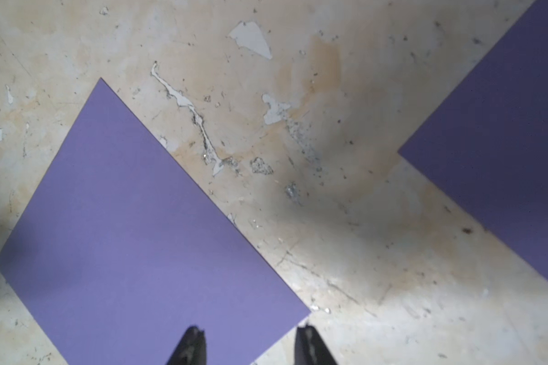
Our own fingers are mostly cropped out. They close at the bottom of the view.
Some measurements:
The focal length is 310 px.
Relative to the jaws, the side-to-side position of the sheet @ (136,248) is 57 mm to the left.
For the fingertips to be even with the sheet, the arm must advance 64 mm.
